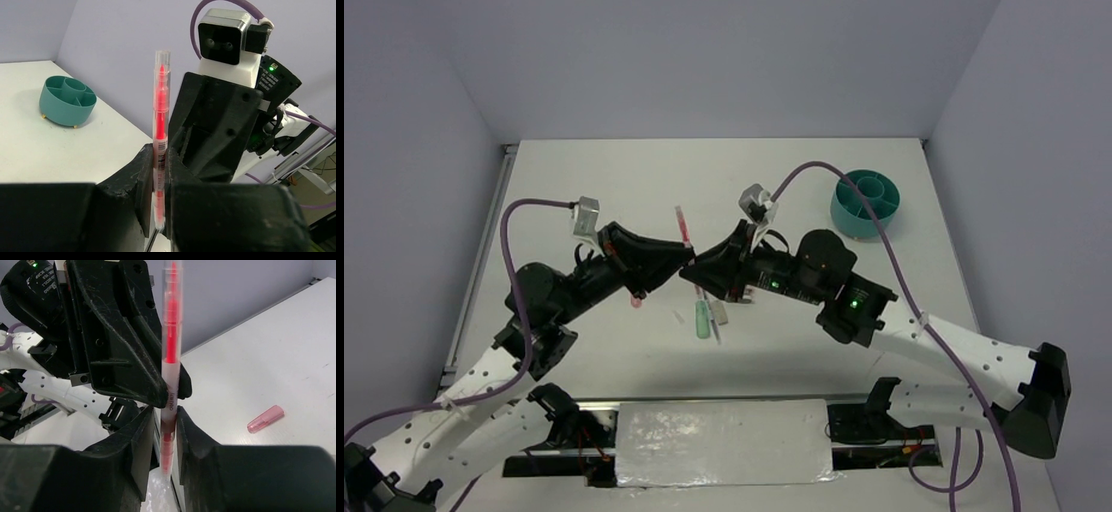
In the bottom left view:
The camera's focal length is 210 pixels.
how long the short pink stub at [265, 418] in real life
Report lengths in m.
About 0.087 m

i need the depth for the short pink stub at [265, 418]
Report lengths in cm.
About 44.6 cm

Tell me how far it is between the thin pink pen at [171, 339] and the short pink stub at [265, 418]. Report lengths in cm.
About 40.8 cm

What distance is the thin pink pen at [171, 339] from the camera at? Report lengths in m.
About 0.106 m

